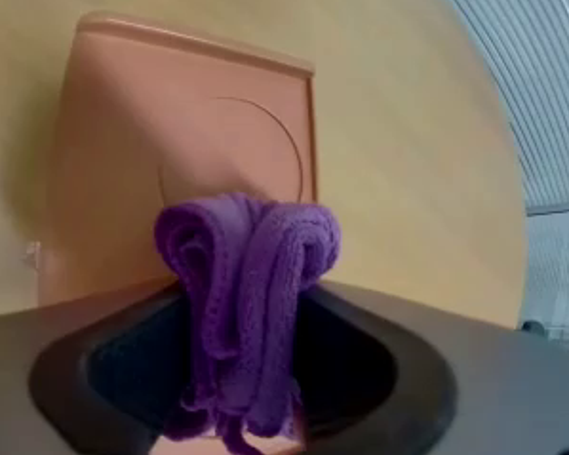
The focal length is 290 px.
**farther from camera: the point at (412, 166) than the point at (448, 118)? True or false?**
false

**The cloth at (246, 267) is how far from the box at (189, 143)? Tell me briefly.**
approx 76 millimeters

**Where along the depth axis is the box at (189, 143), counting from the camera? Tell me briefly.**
133 millimeters, roughly.

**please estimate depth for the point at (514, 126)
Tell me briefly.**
Approximately 733 millimeters.

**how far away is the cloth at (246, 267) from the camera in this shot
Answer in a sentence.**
It's 92 millimeters away.

